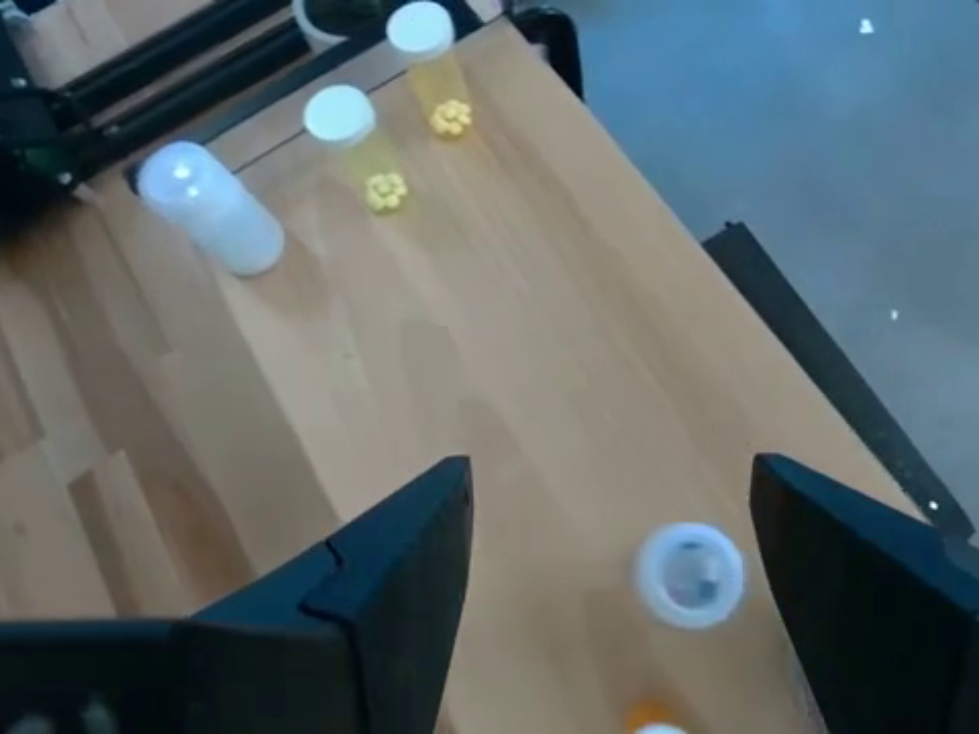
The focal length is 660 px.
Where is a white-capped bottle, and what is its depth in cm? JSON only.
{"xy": [690, 569], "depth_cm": 20.4}
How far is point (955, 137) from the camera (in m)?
1.443
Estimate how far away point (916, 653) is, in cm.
6.6
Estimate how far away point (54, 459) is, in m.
0.450
